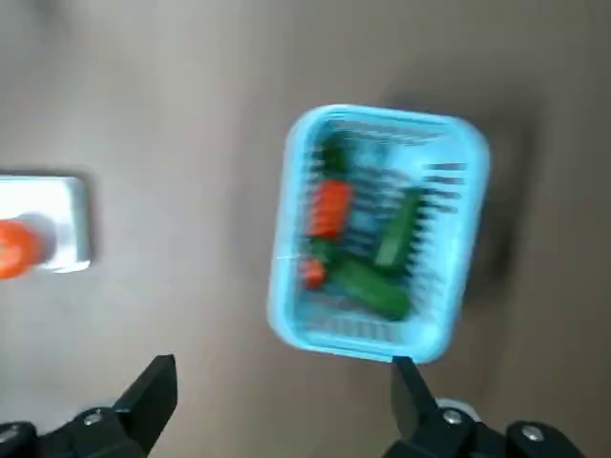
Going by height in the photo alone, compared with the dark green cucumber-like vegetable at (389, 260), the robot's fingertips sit lower.
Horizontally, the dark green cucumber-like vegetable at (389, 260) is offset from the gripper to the right.
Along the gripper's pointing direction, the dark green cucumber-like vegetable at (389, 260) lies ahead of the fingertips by 35.4 cm.
